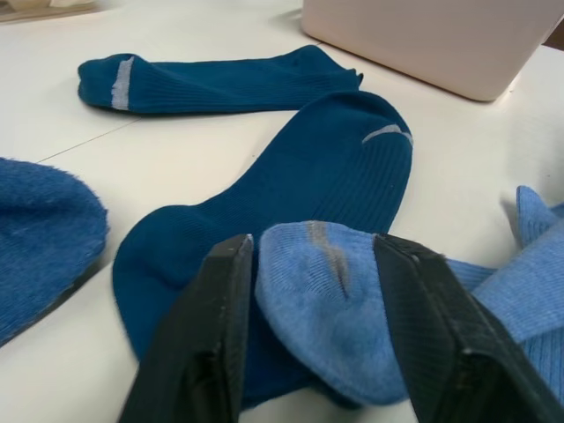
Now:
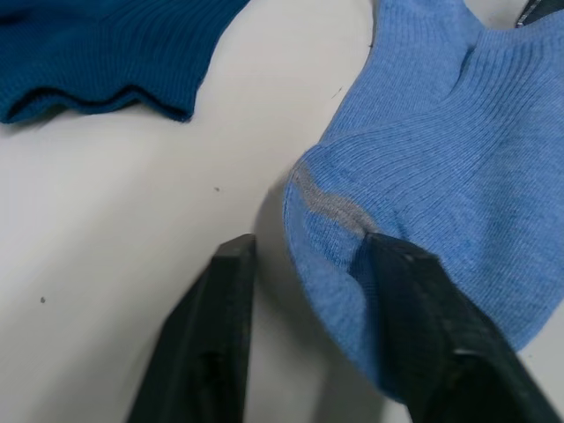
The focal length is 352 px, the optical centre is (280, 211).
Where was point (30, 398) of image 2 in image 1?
out of view
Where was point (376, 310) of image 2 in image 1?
moved
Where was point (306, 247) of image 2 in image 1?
moved
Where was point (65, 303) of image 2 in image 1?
out of view
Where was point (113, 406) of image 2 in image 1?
out of view
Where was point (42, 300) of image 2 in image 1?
out of view
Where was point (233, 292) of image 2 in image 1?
on the gripper
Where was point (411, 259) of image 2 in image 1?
on the gripper
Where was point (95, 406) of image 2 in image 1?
out of view
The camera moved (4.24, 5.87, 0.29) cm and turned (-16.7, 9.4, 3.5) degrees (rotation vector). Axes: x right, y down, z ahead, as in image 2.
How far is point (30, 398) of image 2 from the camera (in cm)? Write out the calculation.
Same point in image 1: out of view, so can't triangulate
Depth by eye ≈ 7.5 cm
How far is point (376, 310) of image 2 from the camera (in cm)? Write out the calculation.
Same point in image 1: it moved, so can't triangulate
Depth by eye ≈ 8.5 cm
